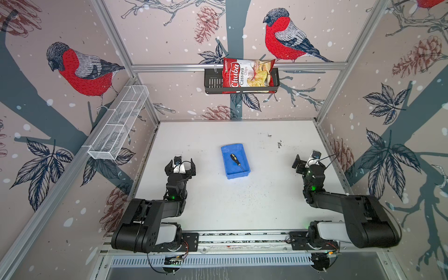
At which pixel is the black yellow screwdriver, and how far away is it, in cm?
(232, 155), 101.0 cm
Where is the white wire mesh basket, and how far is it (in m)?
(109, 142), 0.716 m
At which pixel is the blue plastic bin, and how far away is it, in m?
(233, 170), 0.983 m
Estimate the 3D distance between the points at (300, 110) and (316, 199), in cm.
73.5
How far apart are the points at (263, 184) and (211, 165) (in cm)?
31.1
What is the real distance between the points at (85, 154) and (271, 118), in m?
1.09
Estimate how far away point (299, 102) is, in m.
1.16
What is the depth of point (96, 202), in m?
0.72
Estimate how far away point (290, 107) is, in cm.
120.5
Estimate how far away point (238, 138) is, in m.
1.15
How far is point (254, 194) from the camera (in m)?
0.89
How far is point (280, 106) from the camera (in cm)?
119.9
